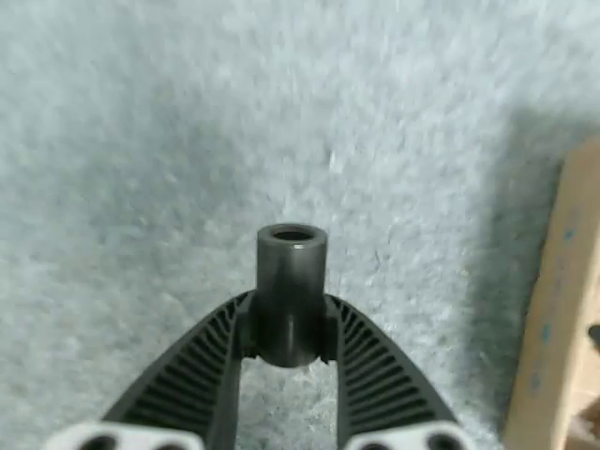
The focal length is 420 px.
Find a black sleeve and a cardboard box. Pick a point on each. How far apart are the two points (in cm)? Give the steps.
Black sleeve: at (292, 272), depth ≈ 10.1 cm
Cardboard box: at (553, 310), depth ≈ 18.8 cm
Gap in the image plane ≈ 11.5 cm
Depth gap = 18.8 - 10.1 = 8.7 cm
Distance = √(gap in the image plane² + depth gap²) = √(11.5² + 8.7²) = 14.4 cm
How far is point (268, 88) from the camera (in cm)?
24.4
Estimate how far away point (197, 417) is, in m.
0.079
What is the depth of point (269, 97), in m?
0.244
